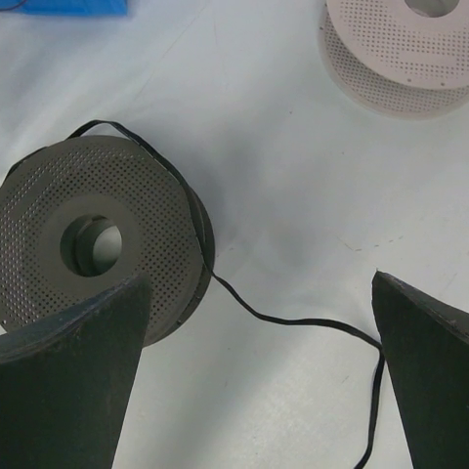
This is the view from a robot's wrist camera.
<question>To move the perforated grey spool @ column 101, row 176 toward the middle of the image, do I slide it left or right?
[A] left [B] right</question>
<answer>B</answer>
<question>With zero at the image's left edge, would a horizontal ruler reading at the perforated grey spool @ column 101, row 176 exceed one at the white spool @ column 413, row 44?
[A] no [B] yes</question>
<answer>A</answer>
